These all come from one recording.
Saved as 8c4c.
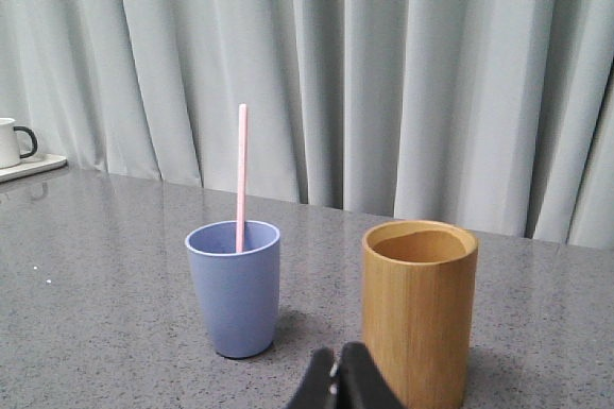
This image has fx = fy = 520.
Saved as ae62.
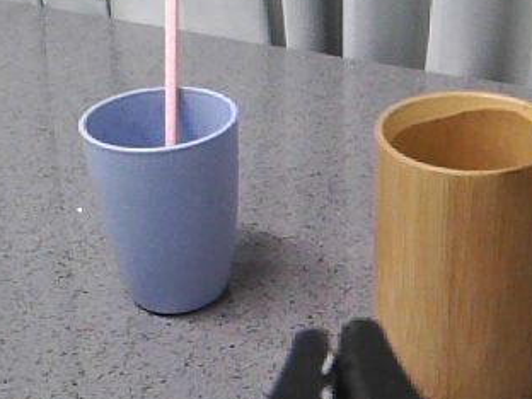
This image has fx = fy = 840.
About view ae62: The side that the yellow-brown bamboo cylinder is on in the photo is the right.
